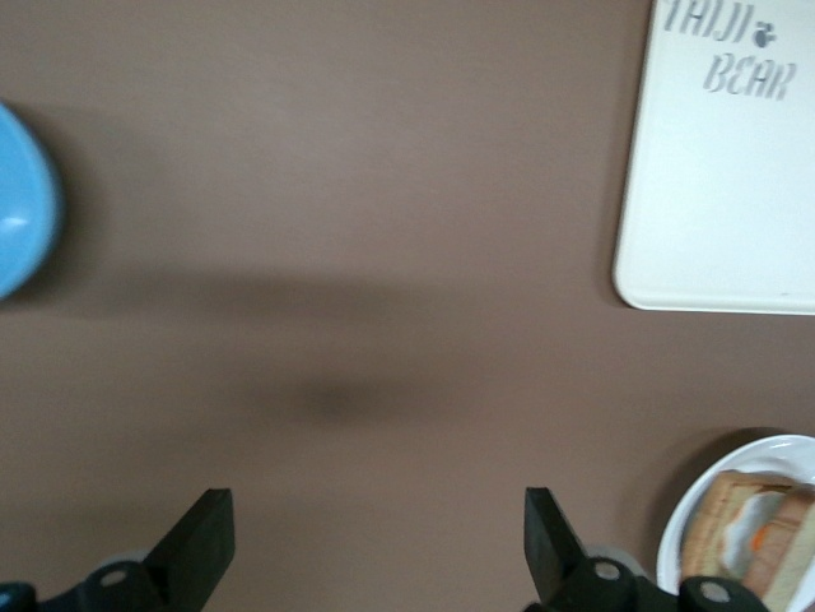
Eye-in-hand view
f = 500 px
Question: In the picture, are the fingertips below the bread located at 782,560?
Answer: No.

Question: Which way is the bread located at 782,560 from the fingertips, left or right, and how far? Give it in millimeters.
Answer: 324 mm right, approximately.

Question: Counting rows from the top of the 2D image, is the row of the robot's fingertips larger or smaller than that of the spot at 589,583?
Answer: The row number is smaller for the robot's fingertips.

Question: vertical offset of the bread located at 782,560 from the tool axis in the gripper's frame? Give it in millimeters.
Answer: Go 169 mm down.

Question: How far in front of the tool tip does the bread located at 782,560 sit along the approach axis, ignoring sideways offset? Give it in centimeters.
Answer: About 23.7 cm, forward only.

